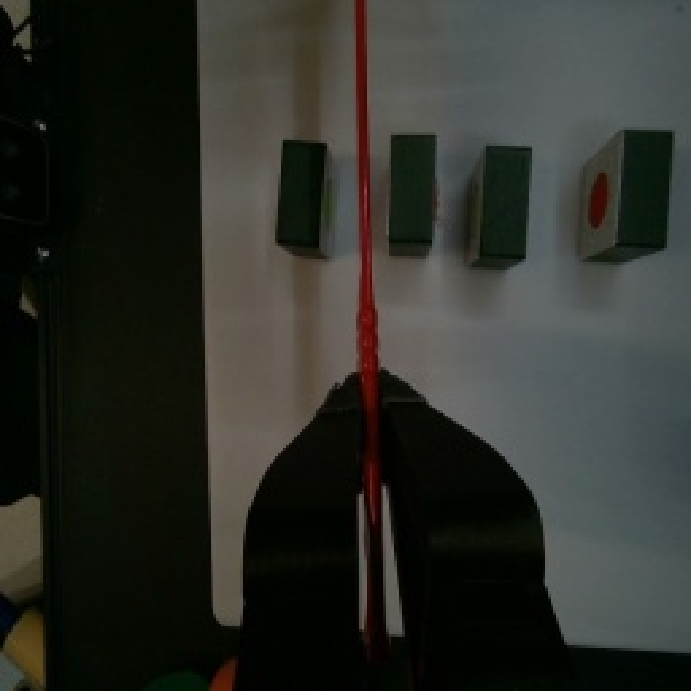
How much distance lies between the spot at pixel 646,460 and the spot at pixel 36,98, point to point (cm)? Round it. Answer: They're about 39cm apart.
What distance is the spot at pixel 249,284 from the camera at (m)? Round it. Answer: Depth: 0.25m.
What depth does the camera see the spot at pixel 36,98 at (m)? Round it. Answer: It's roughly 0.27m from the lens.
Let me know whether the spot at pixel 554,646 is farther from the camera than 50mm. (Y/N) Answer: Y.
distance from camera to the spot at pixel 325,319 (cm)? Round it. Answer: Estimated at 24cm.
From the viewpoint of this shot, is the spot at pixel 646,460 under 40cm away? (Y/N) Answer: Y.
